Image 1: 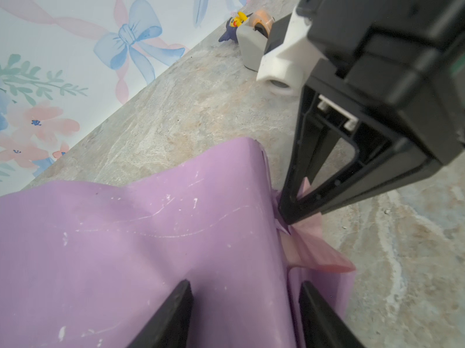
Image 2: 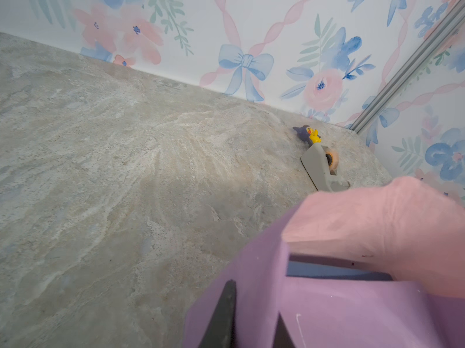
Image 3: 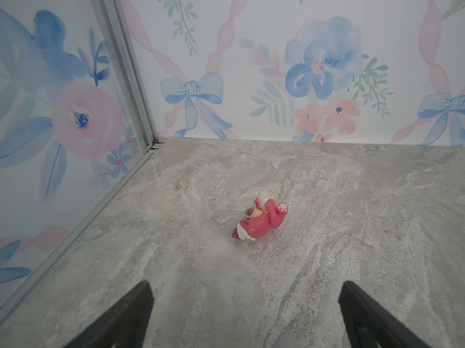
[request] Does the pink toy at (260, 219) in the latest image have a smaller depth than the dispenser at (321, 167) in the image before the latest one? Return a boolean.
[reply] True
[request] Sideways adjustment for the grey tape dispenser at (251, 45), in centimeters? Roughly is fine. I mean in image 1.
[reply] Right by 1 centimetre.
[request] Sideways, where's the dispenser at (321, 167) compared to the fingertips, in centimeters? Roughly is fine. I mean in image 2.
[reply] Right by 16 centimetres.
